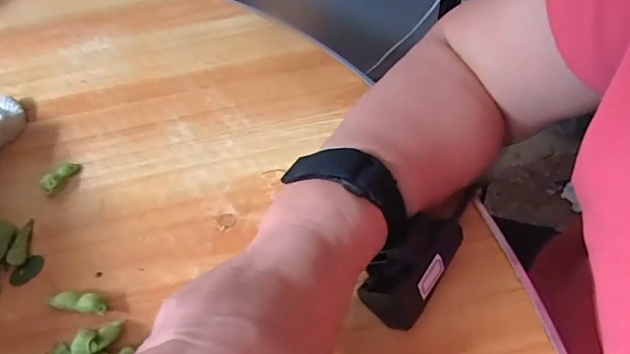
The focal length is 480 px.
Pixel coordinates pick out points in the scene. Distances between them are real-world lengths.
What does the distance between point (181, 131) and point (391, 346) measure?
0.243 meters

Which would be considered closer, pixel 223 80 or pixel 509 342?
pixel 509 342

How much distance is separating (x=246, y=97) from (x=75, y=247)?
0.602 ft

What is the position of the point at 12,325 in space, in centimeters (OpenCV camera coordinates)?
(-19.2, 9.4, 30.1)

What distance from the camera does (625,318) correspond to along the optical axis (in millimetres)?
222

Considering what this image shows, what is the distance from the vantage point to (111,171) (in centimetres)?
38.0

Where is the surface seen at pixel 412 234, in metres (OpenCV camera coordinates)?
(0.055, 0.033, 0.271)

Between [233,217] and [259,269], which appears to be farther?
[233,217]

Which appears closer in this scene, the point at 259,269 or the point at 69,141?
the point at 259,269

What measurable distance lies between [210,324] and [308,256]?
56mm

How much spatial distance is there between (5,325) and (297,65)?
0.308m

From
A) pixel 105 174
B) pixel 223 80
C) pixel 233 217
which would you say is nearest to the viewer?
pixel 233 217

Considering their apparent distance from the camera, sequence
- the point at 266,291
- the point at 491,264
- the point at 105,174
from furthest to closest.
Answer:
the point at 105,174 → the point at 491,264 → the point at 266,291

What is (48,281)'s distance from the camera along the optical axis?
31.9 cm

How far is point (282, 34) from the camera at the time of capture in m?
0.479

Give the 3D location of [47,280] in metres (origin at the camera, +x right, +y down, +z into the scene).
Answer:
(-0.180, 0.070, 0.320)

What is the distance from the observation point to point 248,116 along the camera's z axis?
1.337ft

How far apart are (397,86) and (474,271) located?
128 mm

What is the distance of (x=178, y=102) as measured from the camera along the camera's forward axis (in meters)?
0.426

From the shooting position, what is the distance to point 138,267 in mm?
321

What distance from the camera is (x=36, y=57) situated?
491 mm

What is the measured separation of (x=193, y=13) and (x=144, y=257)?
306mm

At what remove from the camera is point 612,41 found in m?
0.238
